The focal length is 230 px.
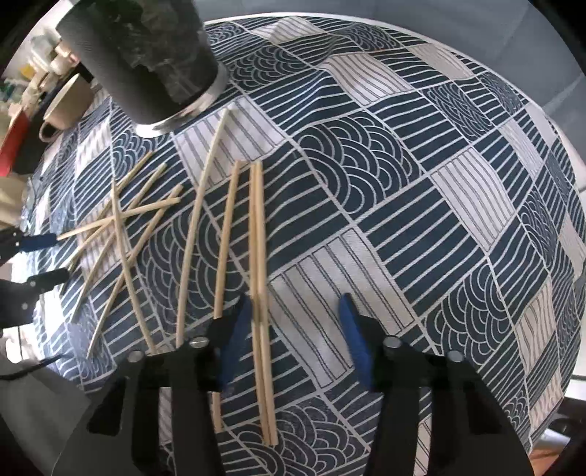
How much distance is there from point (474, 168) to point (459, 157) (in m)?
0.018

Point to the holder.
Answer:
[147,62]

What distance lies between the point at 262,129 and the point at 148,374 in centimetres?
17.1

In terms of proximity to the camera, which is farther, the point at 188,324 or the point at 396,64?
the point at 396,64

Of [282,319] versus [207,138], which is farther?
[207,138]

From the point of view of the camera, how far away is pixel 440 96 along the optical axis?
15.7cm

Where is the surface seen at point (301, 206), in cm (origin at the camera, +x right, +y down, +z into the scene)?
(0.6, -2.3, 14.2)

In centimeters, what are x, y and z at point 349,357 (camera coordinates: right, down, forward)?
(3.5, 6.8, 12.0)

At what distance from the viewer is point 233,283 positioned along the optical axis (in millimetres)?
135

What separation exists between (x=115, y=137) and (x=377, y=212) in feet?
0.927

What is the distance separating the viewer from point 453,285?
0.402ft

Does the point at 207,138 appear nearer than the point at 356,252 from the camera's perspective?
No

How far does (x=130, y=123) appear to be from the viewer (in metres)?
0.182

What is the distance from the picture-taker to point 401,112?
153mm

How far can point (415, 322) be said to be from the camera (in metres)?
0.121

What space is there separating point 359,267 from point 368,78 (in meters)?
0.179

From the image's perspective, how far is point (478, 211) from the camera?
5.14 inches

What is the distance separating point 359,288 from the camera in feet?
0.422
